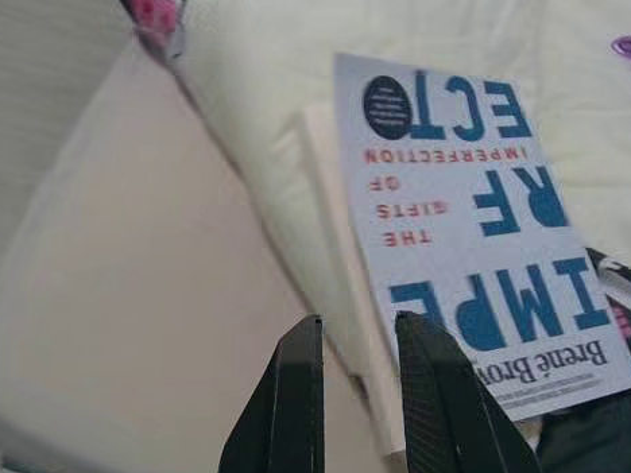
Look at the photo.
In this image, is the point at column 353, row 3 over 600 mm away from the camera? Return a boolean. false
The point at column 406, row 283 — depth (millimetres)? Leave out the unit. 268
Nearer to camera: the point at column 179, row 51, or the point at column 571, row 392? point at column 571, row 392
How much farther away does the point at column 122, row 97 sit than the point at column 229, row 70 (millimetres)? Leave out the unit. 80
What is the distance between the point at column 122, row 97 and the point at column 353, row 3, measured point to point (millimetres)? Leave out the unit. 202
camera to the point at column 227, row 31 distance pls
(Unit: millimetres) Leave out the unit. 364
